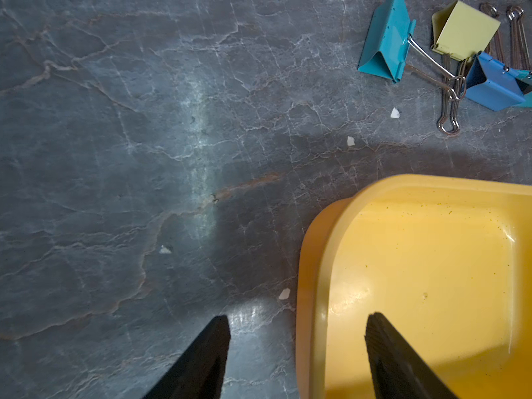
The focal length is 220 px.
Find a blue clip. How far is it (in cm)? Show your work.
Pixel: (494, 90)
Edges: (469, 71), (524, 100)
Size in the image = sqrt((524 - 469)**2 + (100 - 71)**2) = 62 px
Real size ~ 5.3 cm
Depth = focal length * real size / size in the image = 220 * 5.3 / 62 = 18.8 cm
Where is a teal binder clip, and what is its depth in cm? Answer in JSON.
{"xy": [390, 40], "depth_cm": 16.3}
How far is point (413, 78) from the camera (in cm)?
19.4
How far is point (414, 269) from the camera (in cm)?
17.7
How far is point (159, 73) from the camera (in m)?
0.136
